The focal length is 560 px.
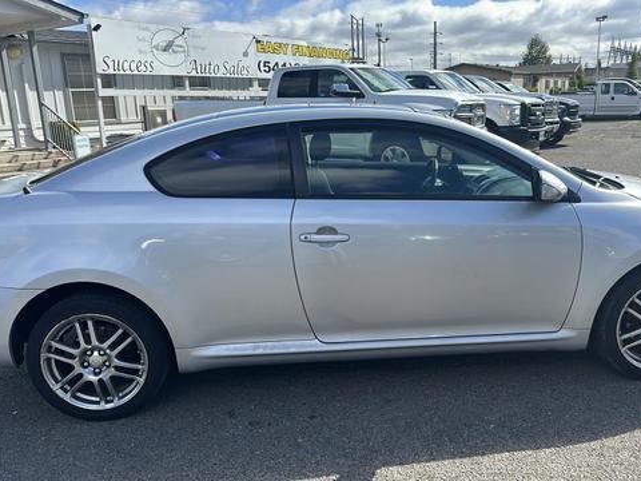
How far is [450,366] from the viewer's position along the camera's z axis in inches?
136

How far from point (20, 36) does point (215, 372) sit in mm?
11837

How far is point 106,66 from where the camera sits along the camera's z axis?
515 inches

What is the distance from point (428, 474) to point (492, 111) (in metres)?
11.2

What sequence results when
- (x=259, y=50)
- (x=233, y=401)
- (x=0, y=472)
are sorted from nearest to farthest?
(x=0, y=472) → (x=233, y=401) → (x=259, y=50)

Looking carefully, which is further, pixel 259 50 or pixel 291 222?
pixel 259 50

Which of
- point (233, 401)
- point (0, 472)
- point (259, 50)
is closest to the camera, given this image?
point (0, 472)

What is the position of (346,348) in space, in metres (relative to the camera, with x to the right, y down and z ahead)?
(0.14, 0.59, 3.03)

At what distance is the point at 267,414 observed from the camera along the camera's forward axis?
10.1ft

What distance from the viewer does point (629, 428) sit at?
2730 millimetres

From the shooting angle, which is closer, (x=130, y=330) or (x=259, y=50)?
(x=130, y=330)

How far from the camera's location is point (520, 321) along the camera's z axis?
304 centimetres

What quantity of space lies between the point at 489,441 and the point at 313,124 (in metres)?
1.89

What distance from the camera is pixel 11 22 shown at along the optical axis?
11416 millimetres

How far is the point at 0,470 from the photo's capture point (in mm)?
2727

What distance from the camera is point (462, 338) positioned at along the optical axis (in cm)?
306

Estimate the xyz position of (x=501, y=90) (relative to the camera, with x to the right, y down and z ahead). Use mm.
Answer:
(5920, -4915, 17815)

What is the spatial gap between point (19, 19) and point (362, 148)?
35.2 feet

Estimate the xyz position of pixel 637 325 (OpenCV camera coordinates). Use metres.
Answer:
(1.84, 0.49, 3.10)

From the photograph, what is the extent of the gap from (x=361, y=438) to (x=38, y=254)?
1.87m

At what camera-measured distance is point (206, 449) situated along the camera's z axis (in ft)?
9.18

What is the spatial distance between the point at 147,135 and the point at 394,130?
4.53ft
